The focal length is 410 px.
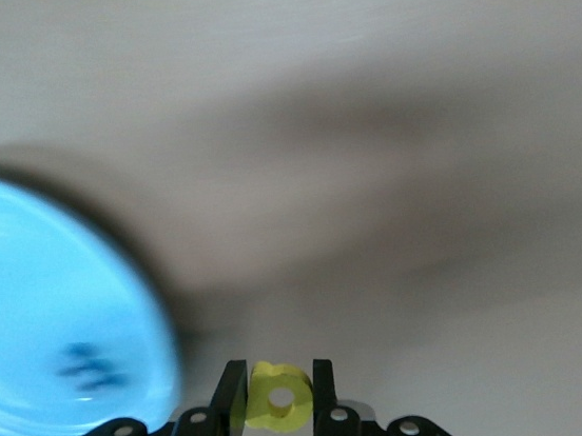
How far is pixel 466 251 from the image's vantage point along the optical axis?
0.614 feet

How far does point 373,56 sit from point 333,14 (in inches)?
0.87

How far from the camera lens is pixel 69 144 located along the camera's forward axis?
7.51 inches

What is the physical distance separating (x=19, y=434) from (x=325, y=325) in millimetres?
209

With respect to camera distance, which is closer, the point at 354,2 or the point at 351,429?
the point at 351,429

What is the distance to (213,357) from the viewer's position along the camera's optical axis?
0.23 metres

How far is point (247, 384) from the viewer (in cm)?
16.1

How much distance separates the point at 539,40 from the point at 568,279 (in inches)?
4.27

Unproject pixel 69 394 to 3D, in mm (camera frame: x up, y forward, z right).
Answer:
(-106, 244, -133)

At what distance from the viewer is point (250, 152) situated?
0.598ft

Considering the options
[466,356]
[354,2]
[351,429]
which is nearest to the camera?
[351,429]

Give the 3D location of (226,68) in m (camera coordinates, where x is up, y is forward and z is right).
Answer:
(0.061, 0.170, -0.027)

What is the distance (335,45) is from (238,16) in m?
0.04

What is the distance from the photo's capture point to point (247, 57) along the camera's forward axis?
168 millimetres

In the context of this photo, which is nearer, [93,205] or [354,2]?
[354,2]

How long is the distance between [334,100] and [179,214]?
9.0 cm

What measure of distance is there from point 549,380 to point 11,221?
28.8 centimetres

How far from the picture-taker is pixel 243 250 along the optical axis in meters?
0.20

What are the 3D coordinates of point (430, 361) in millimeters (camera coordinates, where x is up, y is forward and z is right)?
(-76, 212, 74)

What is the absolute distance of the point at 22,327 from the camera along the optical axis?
0.23 meters

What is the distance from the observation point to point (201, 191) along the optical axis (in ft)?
0.63

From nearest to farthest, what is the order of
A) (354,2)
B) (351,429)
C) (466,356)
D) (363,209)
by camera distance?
1. (351,429)
2. (354,2)
3. (363,209)
4. (466,356)

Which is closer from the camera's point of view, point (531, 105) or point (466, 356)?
point (531, 105)
